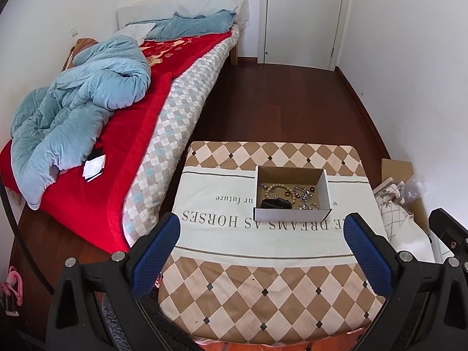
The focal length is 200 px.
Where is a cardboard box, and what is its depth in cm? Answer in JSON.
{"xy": [267, 175], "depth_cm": 52.8}
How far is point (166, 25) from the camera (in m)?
1.523
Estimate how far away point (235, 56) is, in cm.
205.8
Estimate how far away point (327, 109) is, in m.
1.611
